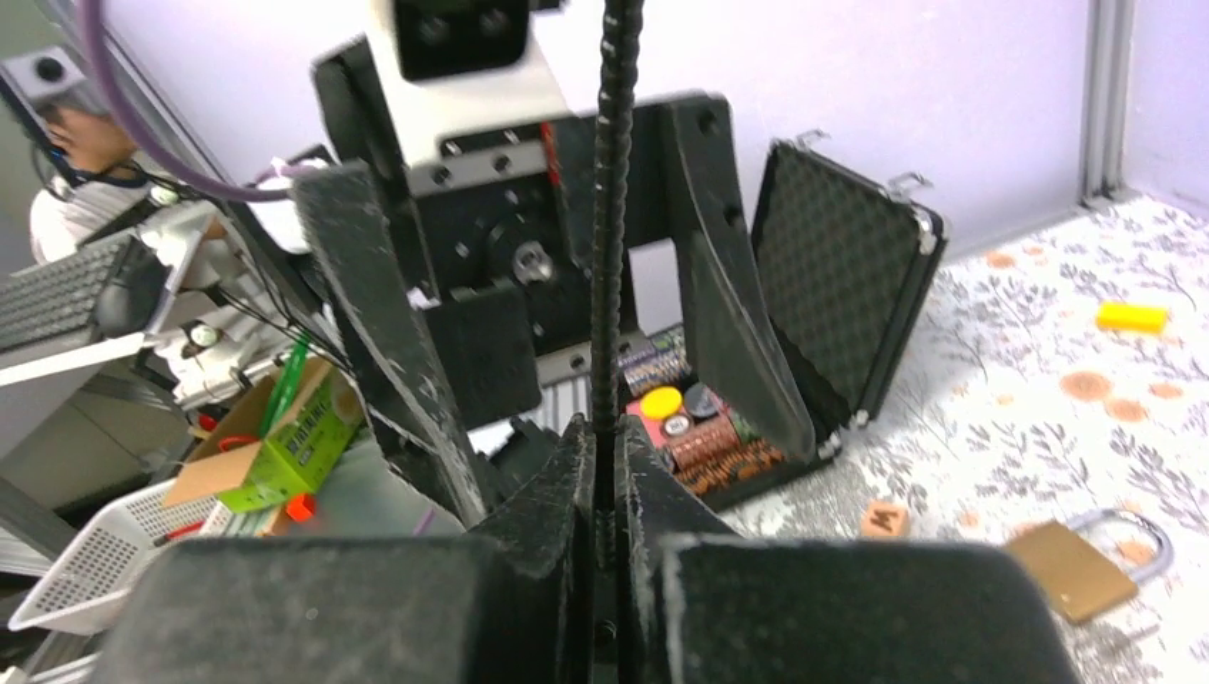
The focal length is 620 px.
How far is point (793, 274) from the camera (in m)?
0.697
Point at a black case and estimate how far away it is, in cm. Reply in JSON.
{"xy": [850, 242], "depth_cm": 59.0}
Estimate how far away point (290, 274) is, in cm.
49.8
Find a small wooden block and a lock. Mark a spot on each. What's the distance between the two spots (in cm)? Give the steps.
Small wooden block: at (887, 519), depth: about 50.0 cm
Lock: at (1085, 583), depth: about 42.4 cm
Gap in the image plane: about 10.7 cm
Depth gap = 50.0 - 42.4 = 7.6 cm
Straight-line distance = sqrt(gap in the image plane^2 + depth gap^2) = sqrt(10.7^2 + 7.6^2) = 13.1 cm
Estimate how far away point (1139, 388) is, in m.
0.539
